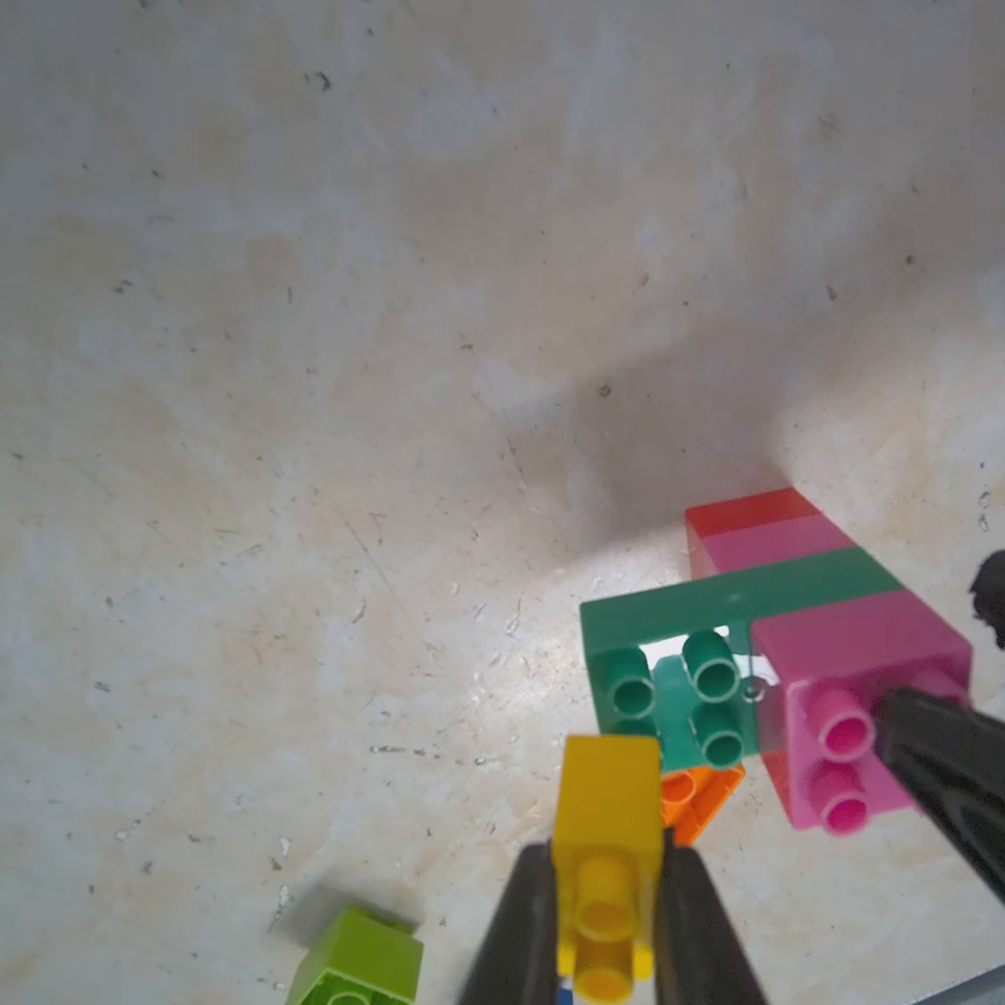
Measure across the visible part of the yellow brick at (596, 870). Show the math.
True size ≈ 1.3 cm
Opposite edges: (555, 870), (660, 870)
Size in pixels = 660 − 555 = 105 px
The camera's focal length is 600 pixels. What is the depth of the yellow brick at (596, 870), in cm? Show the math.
Depth = focal length × true size / size in pixels = 600 × 1.3 / 105 = 7.4 cm
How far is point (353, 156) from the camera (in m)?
0.126
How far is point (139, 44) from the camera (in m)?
0.116
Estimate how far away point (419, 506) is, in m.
0.155
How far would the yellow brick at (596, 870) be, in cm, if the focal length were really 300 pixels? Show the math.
Depth = focal length × true size / size in pixels = 300 × 1.3 / 105 = 3.7 cm
